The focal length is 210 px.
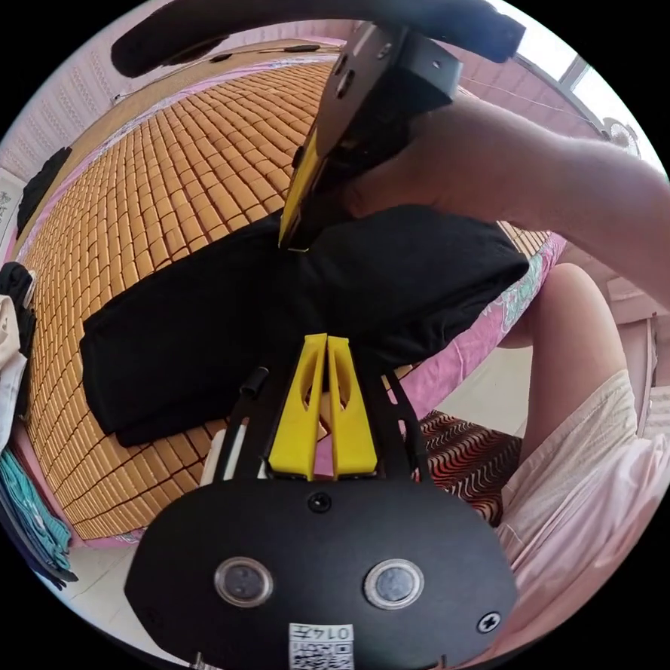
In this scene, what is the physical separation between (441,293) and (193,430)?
0.990ft

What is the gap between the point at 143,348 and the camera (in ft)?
0.54

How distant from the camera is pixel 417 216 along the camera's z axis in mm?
226

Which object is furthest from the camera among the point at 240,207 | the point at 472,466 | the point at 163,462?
the point at 472,466

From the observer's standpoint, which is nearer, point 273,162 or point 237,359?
point 237,359

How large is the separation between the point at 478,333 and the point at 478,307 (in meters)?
0.03

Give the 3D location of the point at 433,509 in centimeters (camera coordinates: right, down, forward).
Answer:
(2.8, 4.8, 4.3)

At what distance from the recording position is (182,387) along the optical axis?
0.551 ft

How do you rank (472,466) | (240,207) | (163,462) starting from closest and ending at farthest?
(163,462), (240,207), (472,466)

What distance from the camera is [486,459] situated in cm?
31.6

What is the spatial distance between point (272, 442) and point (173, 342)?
0.18 meters

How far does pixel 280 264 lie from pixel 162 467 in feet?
0.86

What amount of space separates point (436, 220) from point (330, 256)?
0.15 meters

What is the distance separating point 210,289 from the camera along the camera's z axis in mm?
186

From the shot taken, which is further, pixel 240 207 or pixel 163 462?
pixel 240 207

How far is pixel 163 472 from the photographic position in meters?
0.16

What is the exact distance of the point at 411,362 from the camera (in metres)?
0.20

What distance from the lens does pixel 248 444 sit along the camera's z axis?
63 millimetres

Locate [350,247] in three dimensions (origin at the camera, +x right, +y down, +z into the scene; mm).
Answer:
(17, -91, 210)

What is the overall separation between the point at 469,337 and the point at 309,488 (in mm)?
250

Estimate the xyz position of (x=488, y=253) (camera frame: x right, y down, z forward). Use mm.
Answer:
(207, -109, 229)

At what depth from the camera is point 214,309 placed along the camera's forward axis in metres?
0.18

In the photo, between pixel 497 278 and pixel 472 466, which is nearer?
pixel 497 278
